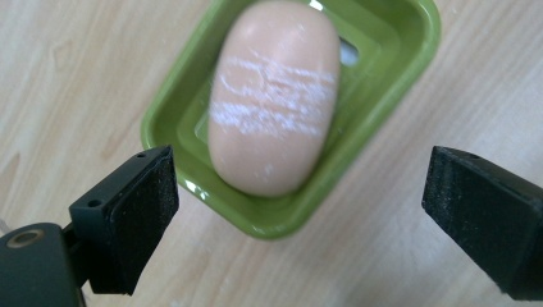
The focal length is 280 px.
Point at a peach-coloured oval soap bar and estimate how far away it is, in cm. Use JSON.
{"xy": [274, 92], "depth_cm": 11.5}
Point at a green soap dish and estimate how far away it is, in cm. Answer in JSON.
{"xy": [389, 28], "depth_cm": 12.2}
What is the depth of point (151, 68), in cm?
16.3
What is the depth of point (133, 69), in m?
0.164
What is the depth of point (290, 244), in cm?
16.3
